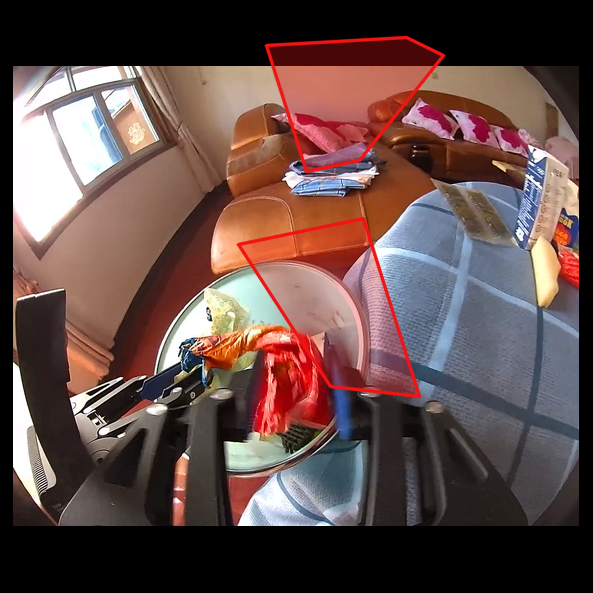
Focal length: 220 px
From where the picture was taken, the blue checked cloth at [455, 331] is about 13 centimetres away.
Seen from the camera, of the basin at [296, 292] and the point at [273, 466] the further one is the basin at [296, 292].
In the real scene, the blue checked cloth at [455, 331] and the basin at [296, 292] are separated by 18 centimetres, point to point.
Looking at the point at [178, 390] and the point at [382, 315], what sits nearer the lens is the point at [178, 390].
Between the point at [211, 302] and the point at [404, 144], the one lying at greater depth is the point at [404, 144].
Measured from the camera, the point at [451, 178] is 123 centimetres away.
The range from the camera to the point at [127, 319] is 119 centimetres.
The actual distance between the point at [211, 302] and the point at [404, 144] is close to 173 centimetres.
